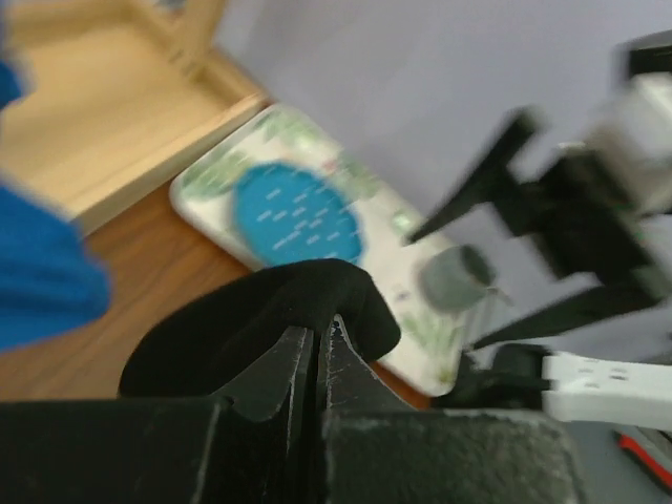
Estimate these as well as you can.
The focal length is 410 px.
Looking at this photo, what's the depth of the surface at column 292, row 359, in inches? 3.8
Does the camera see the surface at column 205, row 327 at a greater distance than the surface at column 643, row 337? No
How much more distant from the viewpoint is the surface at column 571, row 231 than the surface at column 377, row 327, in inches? 2.8
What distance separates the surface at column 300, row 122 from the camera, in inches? 27.3
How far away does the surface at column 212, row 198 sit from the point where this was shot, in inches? 20.1
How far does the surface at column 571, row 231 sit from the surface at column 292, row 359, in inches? 9.2
